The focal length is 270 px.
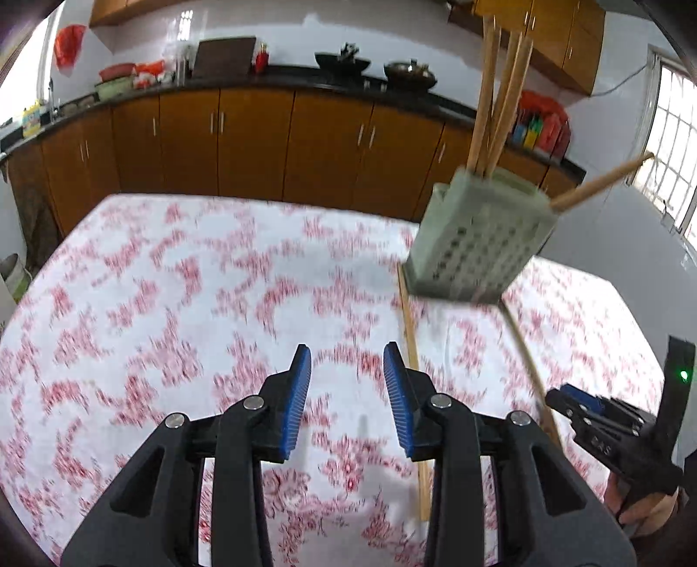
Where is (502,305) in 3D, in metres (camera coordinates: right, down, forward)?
(0.201, 0.028, 0.308)

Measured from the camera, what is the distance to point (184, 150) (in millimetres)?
1146

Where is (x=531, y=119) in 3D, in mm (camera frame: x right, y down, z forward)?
(1401, -1250, 1397)

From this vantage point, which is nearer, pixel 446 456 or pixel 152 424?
pixel 446 456

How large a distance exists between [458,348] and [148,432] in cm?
27.7

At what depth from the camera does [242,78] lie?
1.056 metres

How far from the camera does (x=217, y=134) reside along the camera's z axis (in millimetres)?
1119

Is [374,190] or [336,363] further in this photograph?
[374,190]

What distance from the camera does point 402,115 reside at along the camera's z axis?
44.48 inches

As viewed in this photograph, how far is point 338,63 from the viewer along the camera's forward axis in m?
1.054

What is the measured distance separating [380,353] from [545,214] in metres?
0.209

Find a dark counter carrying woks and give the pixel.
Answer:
(319, 78)

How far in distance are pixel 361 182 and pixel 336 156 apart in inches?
7.94

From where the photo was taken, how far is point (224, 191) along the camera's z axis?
1367mm

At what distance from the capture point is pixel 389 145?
4.079ft

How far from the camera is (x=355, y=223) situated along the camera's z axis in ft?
1.187

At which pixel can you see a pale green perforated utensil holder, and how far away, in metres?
[477, 242], 0.234 metres

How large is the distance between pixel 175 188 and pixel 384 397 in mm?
1665

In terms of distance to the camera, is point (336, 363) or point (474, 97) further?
point (474, 97)
